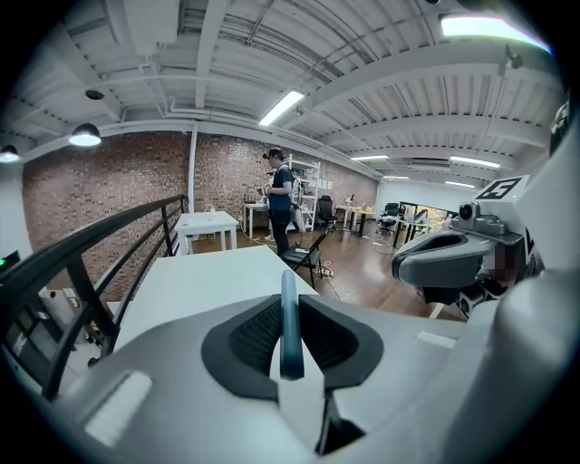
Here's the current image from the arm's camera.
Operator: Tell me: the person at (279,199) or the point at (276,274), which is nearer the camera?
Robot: the point at (276,274)
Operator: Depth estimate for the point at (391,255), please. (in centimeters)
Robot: approx. 267.8 cm
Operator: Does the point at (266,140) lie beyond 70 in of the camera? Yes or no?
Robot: yes
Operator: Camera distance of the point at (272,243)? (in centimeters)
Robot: approx. 284.5 cm
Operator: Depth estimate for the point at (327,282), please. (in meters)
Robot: approx. 1.722 m
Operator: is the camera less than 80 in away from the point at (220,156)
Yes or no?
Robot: no
